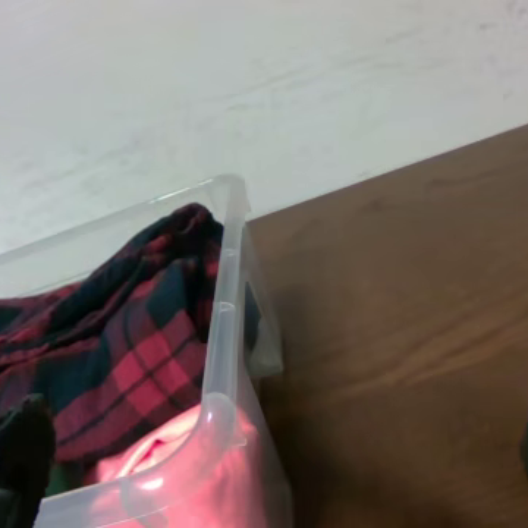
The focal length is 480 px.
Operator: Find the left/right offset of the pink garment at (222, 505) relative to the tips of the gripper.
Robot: left by 0.024 m
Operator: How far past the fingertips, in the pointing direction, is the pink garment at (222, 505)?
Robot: 0.050 m
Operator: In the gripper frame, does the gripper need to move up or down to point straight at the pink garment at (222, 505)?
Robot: down
